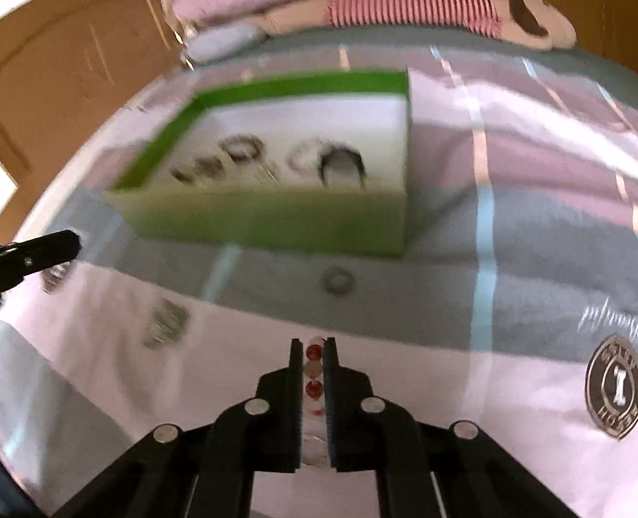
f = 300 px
Range to point 197,253, in cm?
26.7 cm
Need depth of point 179,276 from the camera. Use cm.
25.5 cm
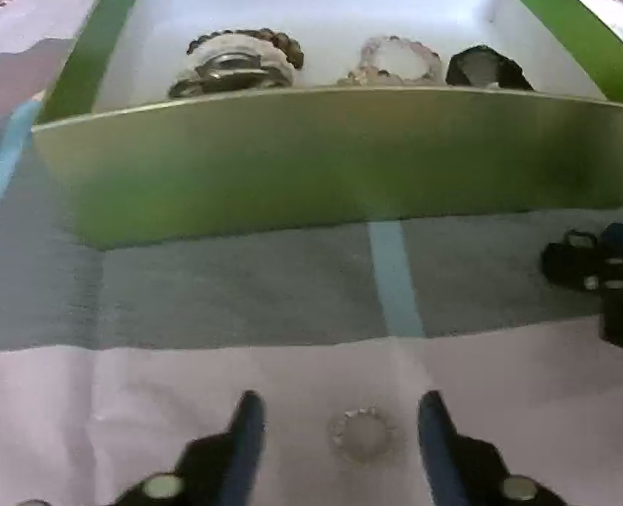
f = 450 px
Range to point 540,46, in cm?
26.2 cm
Need depth of point 78,73 from the camera. Use cm.
16.5 cm
